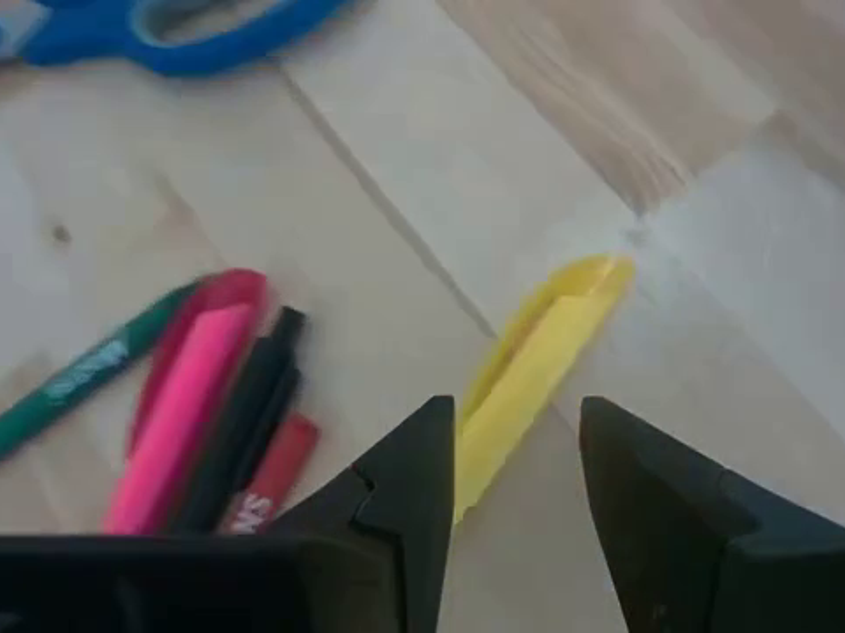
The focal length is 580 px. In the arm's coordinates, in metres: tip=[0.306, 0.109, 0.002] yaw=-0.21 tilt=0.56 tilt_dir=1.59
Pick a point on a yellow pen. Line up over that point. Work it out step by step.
Yellow pen: at (520, 380)
Spot straight below the gripper: (523, 418)
Error right in the picture ≈ 0.000 m
Error up in the picture ≈ 0.008 m
Picture right, in the arm's axes = (cos(yaw), sin(yaw)) = (cos(-0.21), sin(-0.21)) = (0.978, -0.208)
Picture up, in the arm's axes = (-sin(yaw), cos(yaw)) = (0.208, 0.978)
Move = error right × picture right + error up × picture up = 0.000 × (0.978, -0.208) + 0.008 × (0.208, 0.978) = (0.002, 0.008) m
Target = tip + move = (0.306, 0.109) + (0.002, 0.008) = (0.308, 0.117) m
Length of the move = √(0.002² + 0.008²) = 0.008 m
Lined up to begin with (within 0.02 m)? 0.008 < 0.02, so yes
